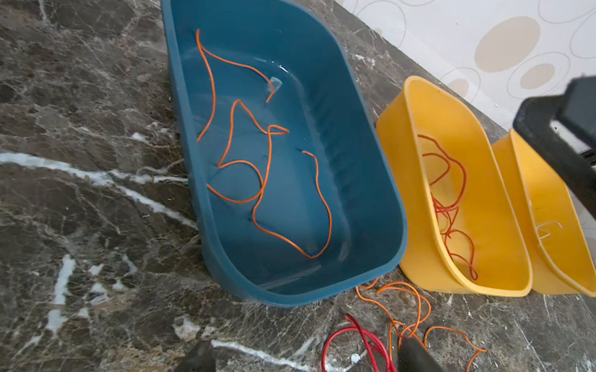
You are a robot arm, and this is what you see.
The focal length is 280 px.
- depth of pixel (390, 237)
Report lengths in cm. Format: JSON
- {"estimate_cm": 22.6}
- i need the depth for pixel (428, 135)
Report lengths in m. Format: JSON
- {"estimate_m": 0.419}
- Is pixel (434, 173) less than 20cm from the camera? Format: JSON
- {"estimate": false}
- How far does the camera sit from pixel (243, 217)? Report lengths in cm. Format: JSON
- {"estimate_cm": 22.6}
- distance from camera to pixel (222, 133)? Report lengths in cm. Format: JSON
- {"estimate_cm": 24.8}
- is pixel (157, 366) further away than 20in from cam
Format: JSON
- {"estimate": false}
